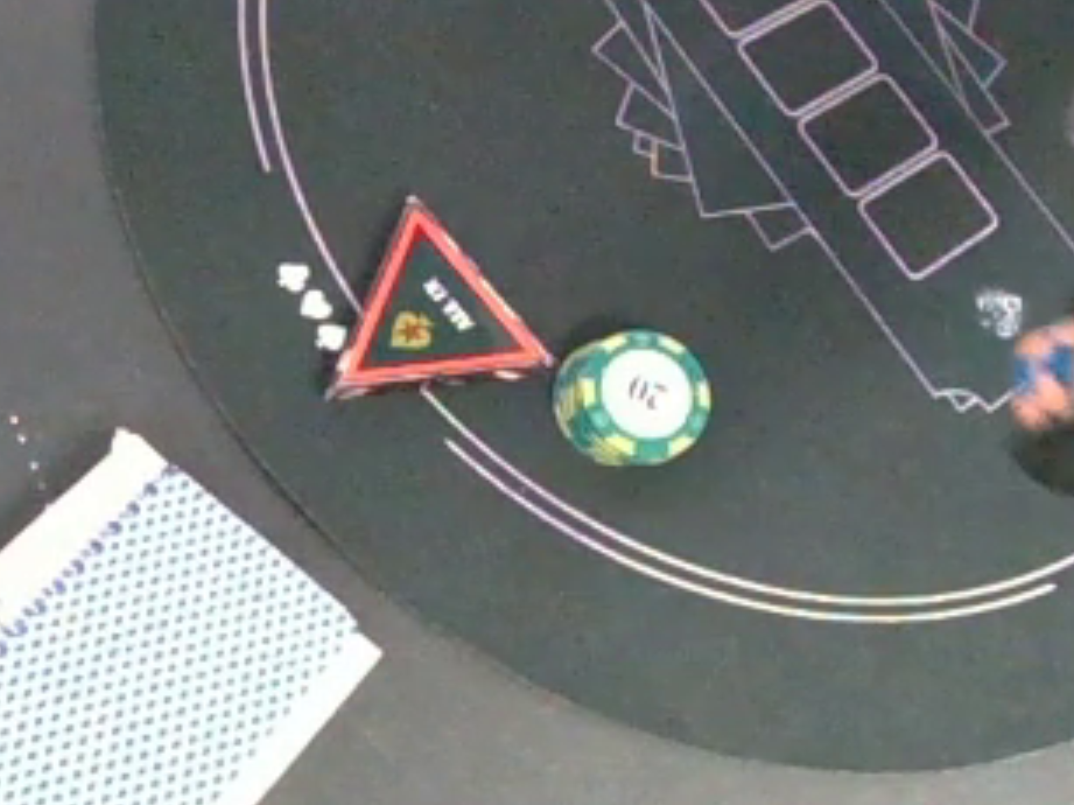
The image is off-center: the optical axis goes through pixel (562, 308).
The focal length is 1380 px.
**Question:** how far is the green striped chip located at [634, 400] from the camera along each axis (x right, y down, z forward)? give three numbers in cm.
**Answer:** (2.1, 2.8, 40.8)

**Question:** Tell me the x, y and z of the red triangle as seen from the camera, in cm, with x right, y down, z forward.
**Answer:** (-3.7, 0.5, 40.8)

